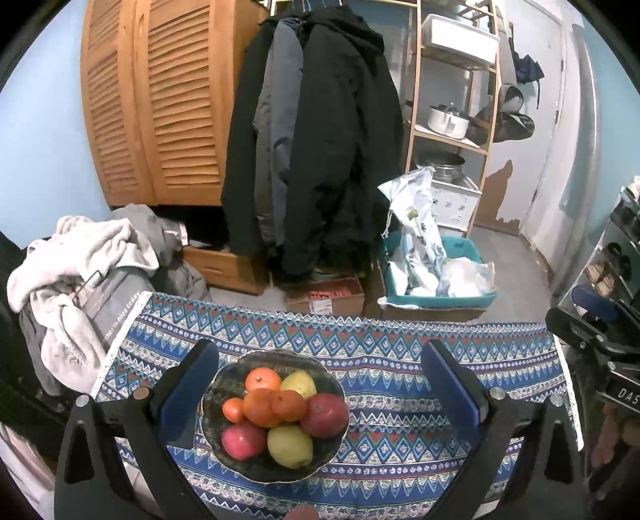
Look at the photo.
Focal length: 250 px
[request] camera to the spot at (403, 454) distance pls
[centimetres] No need to be exact. Return JSON.
[reply] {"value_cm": 30}
[request] If I'm looking through this camera, how far away is the bowl at (321, 453) in centimetres? No need to be exact. Return JSON.
[reply] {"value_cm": 30}
[request] How much further from the camera does the spot at (481, 192) appear to be than the spot at (388, 438) in centimetres? No need to be exact. Return JSON.
[reply] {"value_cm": 35}
[request] Okay, the spot at (421, 261) versus the spot at (295, 337): which one's closer to the camera? Return JSON.
[reply] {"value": "spot at (295, 337)"}
[request] Depth to the spot at (482, 237), please. [centimetres] No need to be exact. Return JSON.
[reply] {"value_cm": 147}
[request] Give the depth of the spot at (441, 419) relative to the camera. [centimetres] No need to be exact. Return JSON.
[reply] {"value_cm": 35}
